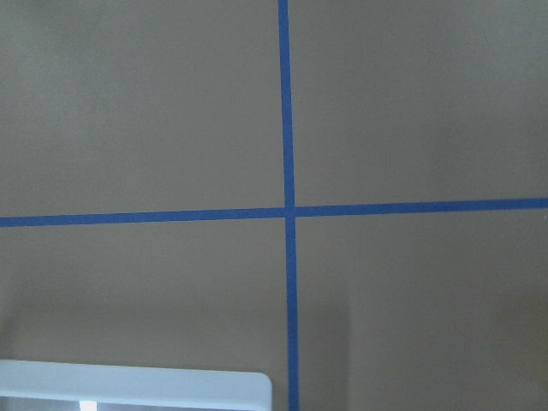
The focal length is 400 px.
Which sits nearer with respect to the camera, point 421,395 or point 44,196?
point 421,395

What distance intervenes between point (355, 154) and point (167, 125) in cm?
19.2

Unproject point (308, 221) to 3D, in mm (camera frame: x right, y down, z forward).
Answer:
(33, 13, 389)

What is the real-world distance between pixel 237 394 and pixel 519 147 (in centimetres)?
34.1

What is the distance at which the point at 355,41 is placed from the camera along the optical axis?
401 millimetres

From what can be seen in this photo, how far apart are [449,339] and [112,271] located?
0.332 meters

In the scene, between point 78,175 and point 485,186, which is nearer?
point 485,186

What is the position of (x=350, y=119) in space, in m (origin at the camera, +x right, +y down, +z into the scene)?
(0.075, -0.088, 0.394)

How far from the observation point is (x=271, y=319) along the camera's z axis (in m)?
0.383

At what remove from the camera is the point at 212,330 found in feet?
1.267

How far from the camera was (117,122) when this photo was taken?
0.410 metres

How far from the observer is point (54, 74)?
1.377 ft

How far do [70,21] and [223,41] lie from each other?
0.169m

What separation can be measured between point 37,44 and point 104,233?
0.218m

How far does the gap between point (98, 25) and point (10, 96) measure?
0.395ft

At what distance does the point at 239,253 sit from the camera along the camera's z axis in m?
0.391

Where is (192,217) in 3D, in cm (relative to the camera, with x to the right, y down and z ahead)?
(-8.2, 0.9, 39.7)

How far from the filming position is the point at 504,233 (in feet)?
1.231

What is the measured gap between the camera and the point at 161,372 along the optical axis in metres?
0.375

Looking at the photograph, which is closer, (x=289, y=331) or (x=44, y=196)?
(x=289, y=331)

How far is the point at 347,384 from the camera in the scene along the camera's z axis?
373 mm
